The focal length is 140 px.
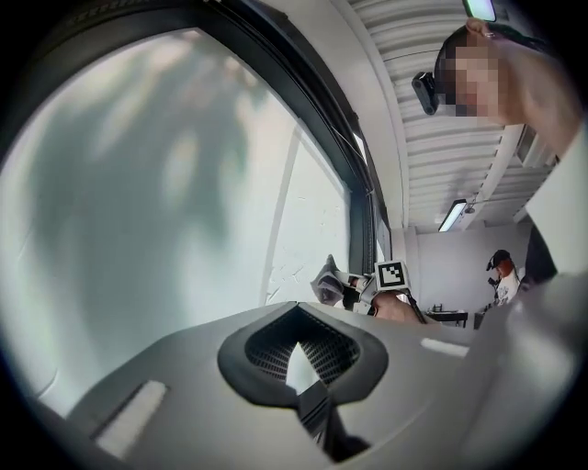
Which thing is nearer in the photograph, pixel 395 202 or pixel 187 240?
pixel 187 240

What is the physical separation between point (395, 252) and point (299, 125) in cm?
361.9

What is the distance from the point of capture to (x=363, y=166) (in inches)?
18.85

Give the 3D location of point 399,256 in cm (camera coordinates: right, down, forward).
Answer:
(250.5, 58.2, 287.6)

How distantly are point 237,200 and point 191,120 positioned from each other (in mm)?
134

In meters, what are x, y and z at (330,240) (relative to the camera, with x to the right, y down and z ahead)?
(0.105, 0.025, 0.412)

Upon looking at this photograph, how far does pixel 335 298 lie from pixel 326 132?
0.479 m

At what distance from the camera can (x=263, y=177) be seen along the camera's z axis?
0.750 ft

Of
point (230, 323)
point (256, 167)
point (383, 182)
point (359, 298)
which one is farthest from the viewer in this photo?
point (383, 182)

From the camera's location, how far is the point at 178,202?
12.7 cm

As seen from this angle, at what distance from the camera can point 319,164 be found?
40.5cm

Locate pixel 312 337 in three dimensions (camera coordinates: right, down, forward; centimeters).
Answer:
(1.2, 7.3, 8.3)

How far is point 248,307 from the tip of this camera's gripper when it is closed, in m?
0.120

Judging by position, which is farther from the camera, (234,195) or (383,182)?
(383,182)

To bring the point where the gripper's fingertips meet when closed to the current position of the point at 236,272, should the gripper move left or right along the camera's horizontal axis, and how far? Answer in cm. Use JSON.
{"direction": "left", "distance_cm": 8.8}

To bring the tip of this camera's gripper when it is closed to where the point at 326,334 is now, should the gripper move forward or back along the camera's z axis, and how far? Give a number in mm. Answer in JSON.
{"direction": "back", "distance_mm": 39}

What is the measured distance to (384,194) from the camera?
1977mm

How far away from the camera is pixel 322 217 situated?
38.2 centimetres

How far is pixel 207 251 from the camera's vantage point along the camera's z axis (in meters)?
0.149

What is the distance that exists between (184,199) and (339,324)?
18.8 cm

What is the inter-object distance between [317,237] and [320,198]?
0.373ft

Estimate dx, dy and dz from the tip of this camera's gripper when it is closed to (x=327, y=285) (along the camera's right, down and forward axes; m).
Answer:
(0.072, 0.081, 0.220)

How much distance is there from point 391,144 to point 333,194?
1.398 m

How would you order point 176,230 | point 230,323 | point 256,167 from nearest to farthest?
point 230,323 → point 176,230 → point 256,167

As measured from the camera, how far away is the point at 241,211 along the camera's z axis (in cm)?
19.1

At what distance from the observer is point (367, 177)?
1.742 ft

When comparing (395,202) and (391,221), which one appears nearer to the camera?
(395,202)
